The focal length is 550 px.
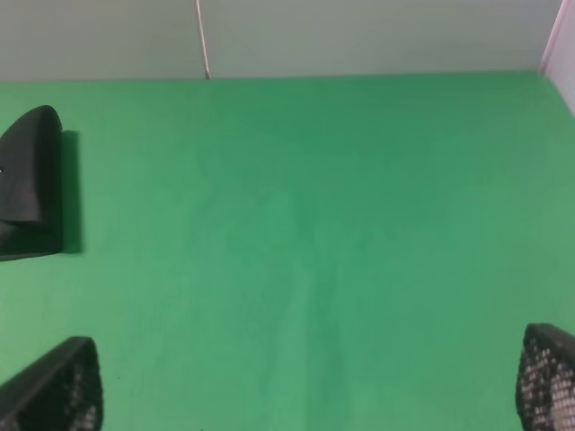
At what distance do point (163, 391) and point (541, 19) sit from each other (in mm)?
561

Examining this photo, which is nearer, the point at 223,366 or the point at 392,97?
the point at 223,366

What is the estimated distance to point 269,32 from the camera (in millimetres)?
619

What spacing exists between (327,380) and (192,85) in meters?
0.40

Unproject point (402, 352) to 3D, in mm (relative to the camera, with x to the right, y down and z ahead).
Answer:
(84, 100, 404)

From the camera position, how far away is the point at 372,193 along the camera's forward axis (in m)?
0.52

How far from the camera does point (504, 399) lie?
380 millimetres

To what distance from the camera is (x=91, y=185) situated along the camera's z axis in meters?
0.53

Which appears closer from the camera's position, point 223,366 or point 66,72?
point 223,366

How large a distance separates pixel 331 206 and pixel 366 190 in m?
0.04

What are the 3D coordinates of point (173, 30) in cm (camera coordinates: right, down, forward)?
(-12.8, -20.7, 61.1)

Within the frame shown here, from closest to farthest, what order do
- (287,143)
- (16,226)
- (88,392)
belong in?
(88,392) → (16,226) → (287,143)

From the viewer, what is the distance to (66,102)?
61.8 centimetres

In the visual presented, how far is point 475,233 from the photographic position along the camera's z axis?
48.6 centimetres

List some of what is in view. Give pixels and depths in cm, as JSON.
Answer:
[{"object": "black case", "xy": [31, 180], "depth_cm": 47.9}]

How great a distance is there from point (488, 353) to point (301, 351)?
5.38 inches

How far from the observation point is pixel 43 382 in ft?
0.29

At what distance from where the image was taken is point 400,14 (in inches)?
24.09
